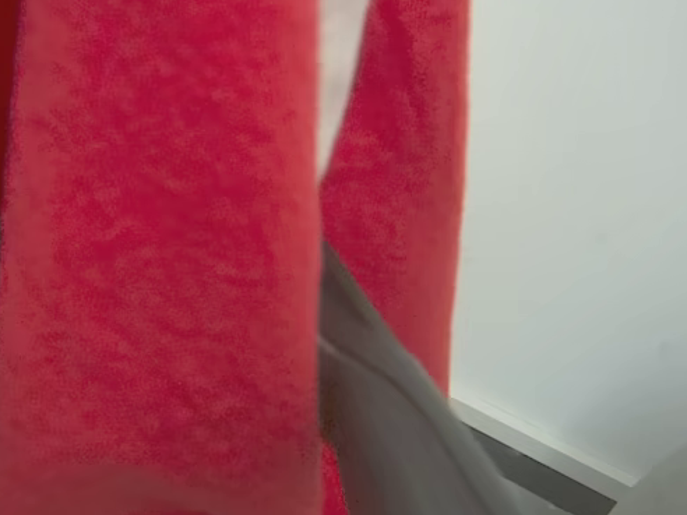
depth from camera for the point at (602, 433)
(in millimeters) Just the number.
658
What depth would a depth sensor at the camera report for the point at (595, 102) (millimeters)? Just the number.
541
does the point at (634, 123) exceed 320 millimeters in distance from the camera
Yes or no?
yes
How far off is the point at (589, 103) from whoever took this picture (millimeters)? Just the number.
543
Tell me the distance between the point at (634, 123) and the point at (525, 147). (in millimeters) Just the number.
73
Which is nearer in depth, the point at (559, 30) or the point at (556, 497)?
point at (559, 30)
